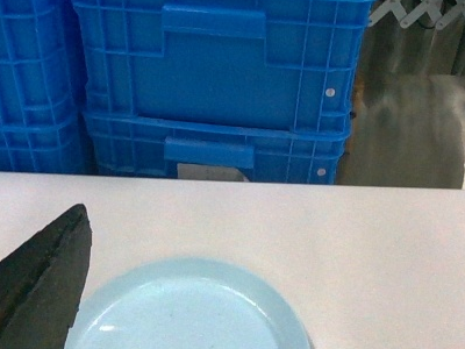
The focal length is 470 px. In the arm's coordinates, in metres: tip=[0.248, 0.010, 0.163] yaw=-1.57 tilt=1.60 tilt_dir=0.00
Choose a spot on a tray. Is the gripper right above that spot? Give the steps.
Tray: at (181, 330)
Spot straight below the gripper: below the image
Error right in the image ≈ -0.047 m
Error up in the image ≈ 0.157 m
Image right, in the arm's axes = (cos(yaw), sin(yaw)) = (cos(-1.57), sin(-1.57)) = (0.001, -1.000)
Image up, in the arm's axes = (-sin(yaw), cos(yaw)) = (1.000, 0.001)
Move = error right × image right + error up × image up = -0.047 × (0.001, -1.000) + 0.157 × (1.000, 0.001) = (0.157, 0.047) m
Goal = tip + move = (0.248, 0.010) + (0.157, 0.047) = (0.405, 0.057) m
Length of the move = √(0.157² + 0.047²) = 0.164 m
Lined up (within 0.02 m)? 0.164 ≥ 0.02, so no
